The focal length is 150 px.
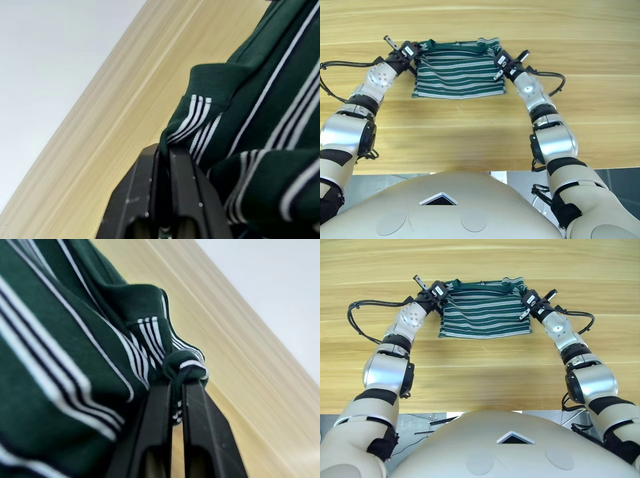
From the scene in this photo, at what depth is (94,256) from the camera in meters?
0.150

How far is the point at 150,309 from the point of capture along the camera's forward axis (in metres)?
0.118

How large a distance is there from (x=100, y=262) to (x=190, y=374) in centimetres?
15.4

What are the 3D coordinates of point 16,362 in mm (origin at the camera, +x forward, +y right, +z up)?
(63, -61, 2)

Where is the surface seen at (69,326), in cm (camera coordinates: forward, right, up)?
(8.1, -5.0, 2.2)

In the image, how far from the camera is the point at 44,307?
0.253 ft

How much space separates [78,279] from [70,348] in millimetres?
103

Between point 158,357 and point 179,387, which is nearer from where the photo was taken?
point 179,387

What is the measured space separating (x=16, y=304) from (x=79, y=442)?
0.072 metres

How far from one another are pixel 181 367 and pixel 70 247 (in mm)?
157

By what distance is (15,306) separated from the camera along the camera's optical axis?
72mm

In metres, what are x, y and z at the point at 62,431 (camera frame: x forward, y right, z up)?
(0.064, -0.042, -0.027)

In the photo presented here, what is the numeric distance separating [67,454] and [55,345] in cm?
4.9

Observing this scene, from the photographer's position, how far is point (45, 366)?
0.220 ft

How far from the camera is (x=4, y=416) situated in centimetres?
5.5

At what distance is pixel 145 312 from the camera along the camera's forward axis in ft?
0.383

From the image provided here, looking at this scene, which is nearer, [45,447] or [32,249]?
[45,447]

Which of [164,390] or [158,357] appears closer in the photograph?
[164,390]

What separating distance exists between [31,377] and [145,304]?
0.291 ft

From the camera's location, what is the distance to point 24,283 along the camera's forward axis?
8.0 centimetres

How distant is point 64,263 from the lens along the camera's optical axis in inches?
5.48
